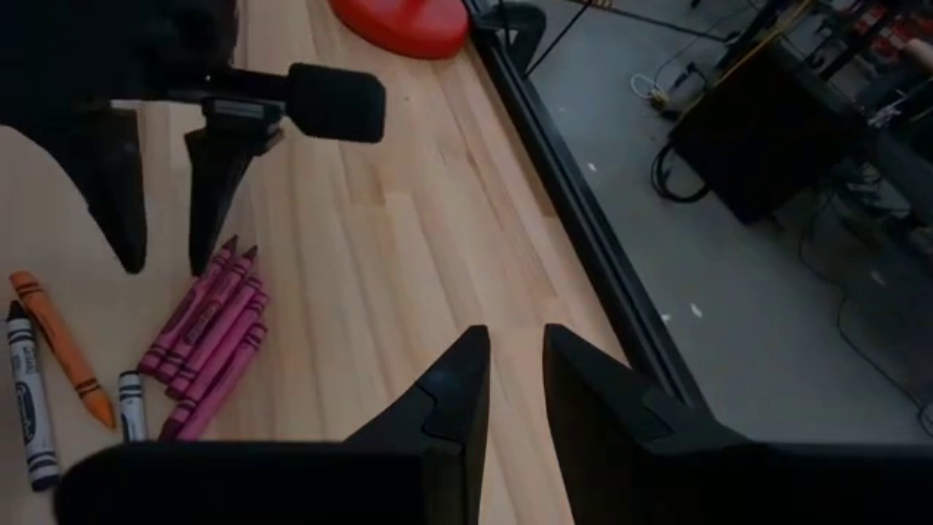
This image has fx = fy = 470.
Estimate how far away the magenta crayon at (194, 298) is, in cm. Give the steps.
Physical size ≈ 9.1 cm
Edges: (144, 372), (236, 237)
Size in pixels = √((236 - 144)² + (372 - 237)²) = 163 px
Distance from the camera = focal length · physical size / size in pixels = 470 · 9.1 / 163 = 26.2 cm
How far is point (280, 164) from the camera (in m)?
0.335
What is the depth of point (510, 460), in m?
0.278
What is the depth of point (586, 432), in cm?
8.0
